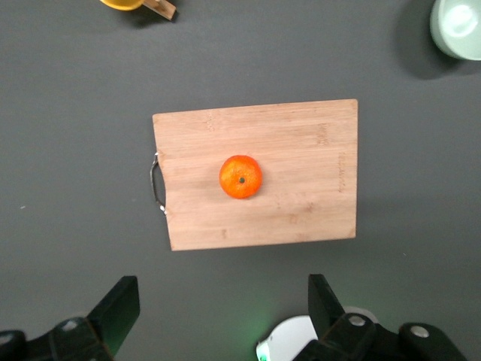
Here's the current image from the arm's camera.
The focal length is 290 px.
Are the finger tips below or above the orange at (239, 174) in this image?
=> below
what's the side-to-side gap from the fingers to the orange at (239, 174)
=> right: 5 mm
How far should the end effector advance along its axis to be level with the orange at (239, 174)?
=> 277 mm
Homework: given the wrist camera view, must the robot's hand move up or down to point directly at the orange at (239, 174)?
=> up
